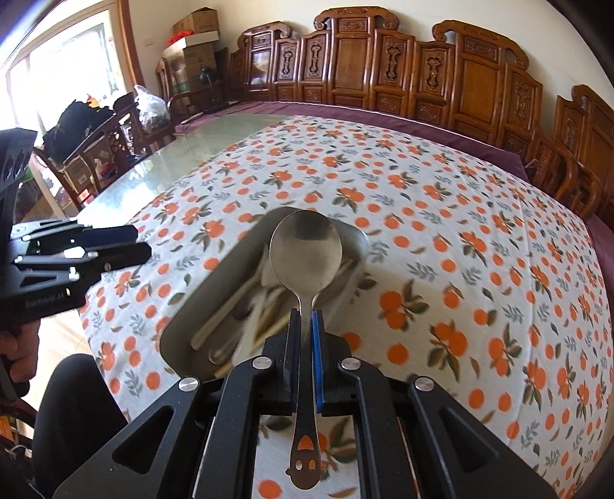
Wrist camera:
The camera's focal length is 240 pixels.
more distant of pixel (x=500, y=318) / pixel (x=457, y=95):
Pixel (x=457, y=95).
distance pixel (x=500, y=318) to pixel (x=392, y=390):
9.6in.
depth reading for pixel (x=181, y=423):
1.9in.
